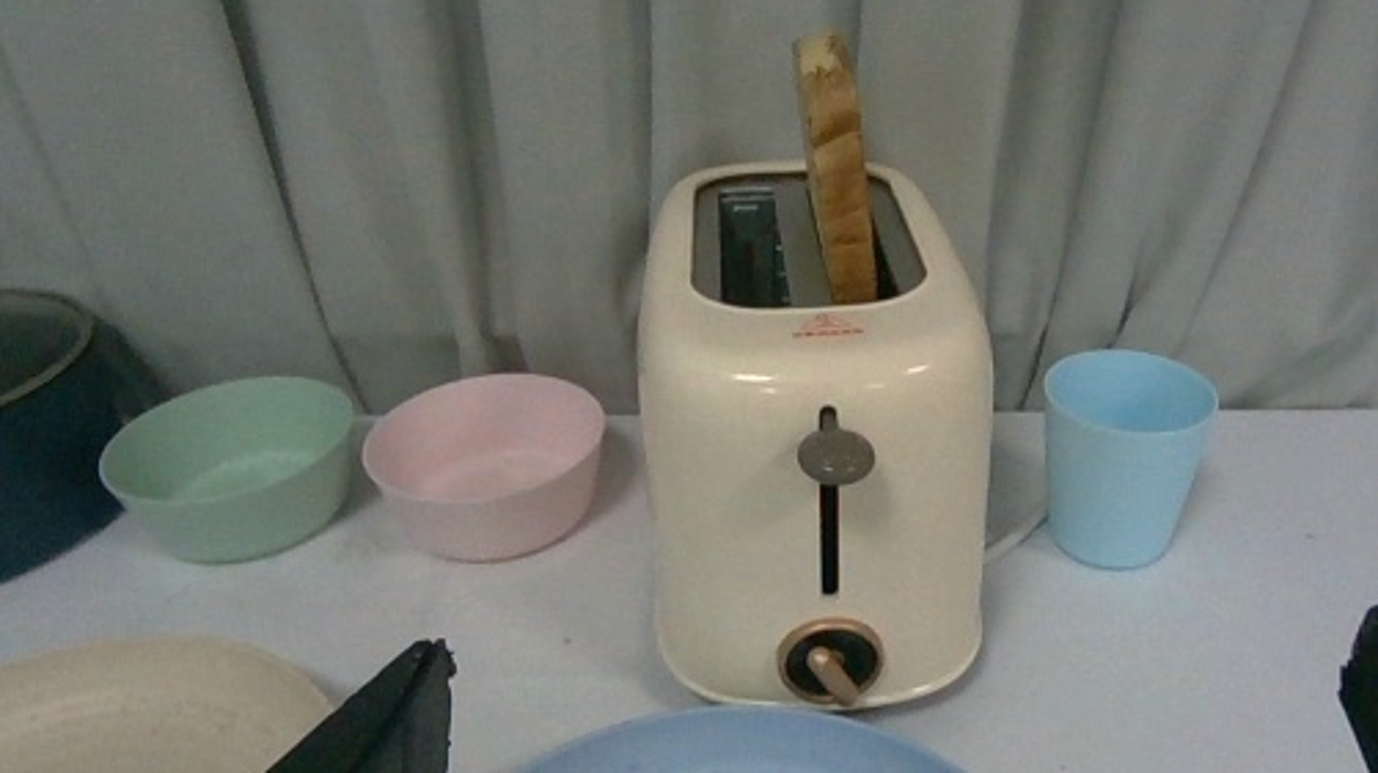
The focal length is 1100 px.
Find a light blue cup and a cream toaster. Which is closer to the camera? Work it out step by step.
Light blue cup: pixel (1115, 485), depth ≈ 47.9 cm
Cream toaster: pixel (815, 430), depth ≈ 35.7 cm
Depths: 35.7 < 47.9
Answer: cream toaster
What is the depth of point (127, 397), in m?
0.620
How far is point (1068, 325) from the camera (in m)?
0.578
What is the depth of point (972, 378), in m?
0.371
